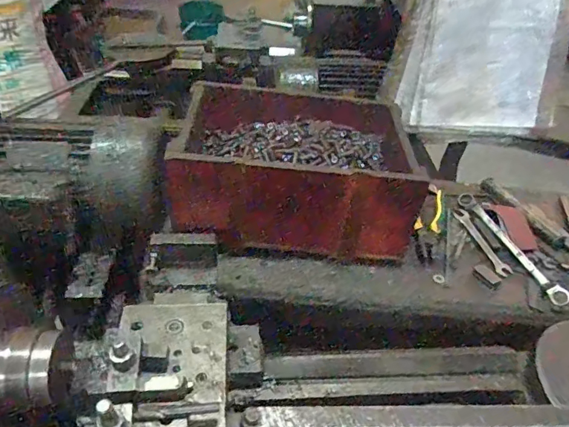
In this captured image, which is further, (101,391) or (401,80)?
(401,80)

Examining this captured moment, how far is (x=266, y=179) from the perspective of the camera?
0.683m

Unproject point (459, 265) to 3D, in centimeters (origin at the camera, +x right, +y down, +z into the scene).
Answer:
(27.4, 8.1, 71.1)

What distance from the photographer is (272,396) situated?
0.520 metres

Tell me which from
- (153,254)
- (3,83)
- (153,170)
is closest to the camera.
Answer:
(153,254)

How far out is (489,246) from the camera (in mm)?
733

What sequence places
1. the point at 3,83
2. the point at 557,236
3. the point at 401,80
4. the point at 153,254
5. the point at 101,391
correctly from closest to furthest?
the point at 101,391, the point at 153,254, the point at 557,236, the point at 401,80, the point at 3,83

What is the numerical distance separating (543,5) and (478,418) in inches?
26.54

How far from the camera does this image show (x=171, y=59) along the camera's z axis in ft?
4.339

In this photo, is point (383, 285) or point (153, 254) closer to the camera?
point (153, 254)

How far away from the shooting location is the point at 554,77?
0.802m

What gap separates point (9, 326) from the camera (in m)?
0.396

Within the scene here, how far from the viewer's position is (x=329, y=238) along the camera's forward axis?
0.680 m

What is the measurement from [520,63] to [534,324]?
47.0cm

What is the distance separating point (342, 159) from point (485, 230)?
0.914 ft

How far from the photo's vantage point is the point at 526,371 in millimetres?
549

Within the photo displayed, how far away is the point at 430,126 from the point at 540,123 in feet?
0.670

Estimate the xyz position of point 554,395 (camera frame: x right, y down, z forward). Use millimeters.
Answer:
(307, 207, 517)

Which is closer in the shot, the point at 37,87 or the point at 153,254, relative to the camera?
the point at 153,254

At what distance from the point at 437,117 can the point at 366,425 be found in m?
0.619

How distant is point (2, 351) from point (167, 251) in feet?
0.749

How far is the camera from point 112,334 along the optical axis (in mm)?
465

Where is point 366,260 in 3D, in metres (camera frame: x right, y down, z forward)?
(0.123, 0.071, 0.683)
